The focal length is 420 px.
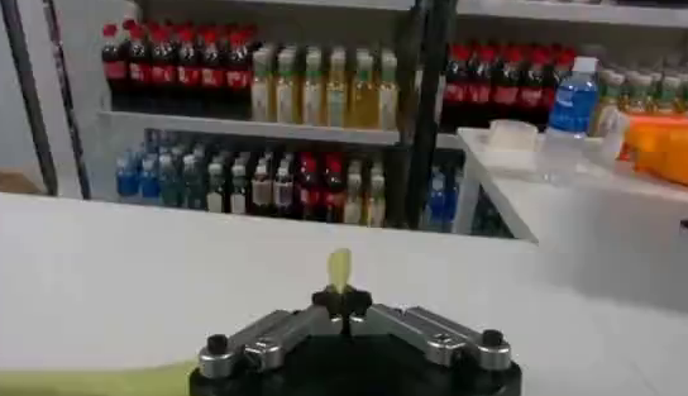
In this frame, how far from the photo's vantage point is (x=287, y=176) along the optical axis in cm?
127.5

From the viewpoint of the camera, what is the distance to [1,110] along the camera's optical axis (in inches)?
72.57

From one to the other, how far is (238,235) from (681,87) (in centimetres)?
131.4

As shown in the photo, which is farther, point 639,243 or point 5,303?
point 639,243

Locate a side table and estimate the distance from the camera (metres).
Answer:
[579, 216], 0.614 metres

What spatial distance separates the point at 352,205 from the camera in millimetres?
1292

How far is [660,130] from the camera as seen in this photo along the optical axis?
796mm

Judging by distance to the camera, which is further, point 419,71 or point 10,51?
point 10,51

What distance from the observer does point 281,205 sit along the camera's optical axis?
1.294 meters

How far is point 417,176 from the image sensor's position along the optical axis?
1160mm

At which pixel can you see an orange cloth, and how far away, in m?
[679, 151], 0.755 m

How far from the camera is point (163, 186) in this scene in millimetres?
1286

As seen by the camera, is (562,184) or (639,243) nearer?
(639,243)

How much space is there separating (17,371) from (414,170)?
0.986 meters

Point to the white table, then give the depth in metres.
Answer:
(75,275), 0.396 metres

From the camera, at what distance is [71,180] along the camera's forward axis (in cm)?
197.0

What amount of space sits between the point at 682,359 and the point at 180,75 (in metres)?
1.217

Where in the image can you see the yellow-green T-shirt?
(339,270)

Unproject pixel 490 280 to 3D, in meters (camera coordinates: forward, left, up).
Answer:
(0.443, -0.154, -0.087)

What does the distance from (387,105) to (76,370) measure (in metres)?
1.034

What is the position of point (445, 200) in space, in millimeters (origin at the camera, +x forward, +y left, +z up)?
(1289, -310, -8)
